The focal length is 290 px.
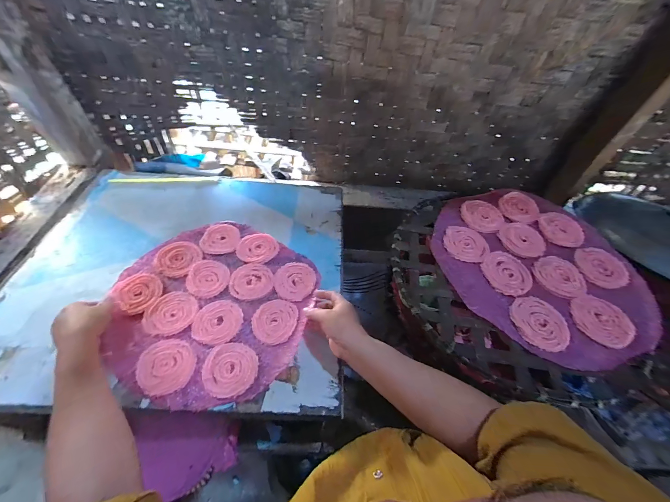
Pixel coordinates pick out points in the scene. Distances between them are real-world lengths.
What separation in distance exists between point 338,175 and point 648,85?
779 mm

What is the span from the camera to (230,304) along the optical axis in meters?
0.511

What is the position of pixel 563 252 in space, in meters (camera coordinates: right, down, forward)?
(0.382, 0.002, 0.483)

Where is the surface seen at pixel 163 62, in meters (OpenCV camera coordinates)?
(-0.435, -0.478, 0.734)

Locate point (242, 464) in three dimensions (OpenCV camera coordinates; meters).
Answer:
(-0.376, 0.868, 1.178)

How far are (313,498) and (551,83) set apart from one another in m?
0.931

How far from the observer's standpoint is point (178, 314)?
49.1 centimetres

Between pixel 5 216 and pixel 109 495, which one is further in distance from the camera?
pixel 5 216

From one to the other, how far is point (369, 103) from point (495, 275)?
0.541m

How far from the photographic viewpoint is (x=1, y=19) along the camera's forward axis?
0.604 meters

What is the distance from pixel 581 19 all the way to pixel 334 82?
0.529m

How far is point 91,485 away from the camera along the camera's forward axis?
0.287m

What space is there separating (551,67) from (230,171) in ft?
3.039

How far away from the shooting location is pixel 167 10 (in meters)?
0.639

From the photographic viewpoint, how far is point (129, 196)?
0.671 meters

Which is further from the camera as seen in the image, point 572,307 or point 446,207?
point 446,207

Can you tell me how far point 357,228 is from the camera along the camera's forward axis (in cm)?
91.6

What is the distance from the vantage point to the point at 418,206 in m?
0.557

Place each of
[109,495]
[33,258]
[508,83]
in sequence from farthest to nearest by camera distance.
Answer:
[508,83] > [33,258] > [109,495]

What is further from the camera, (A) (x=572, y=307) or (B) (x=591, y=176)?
(B) (x=591, y=176)

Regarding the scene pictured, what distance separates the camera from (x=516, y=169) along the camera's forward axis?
876 millimetres

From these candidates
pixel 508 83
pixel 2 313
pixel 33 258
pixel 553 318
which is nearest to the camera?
pixel 553 318

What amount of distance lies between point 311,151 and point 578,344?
782 mm
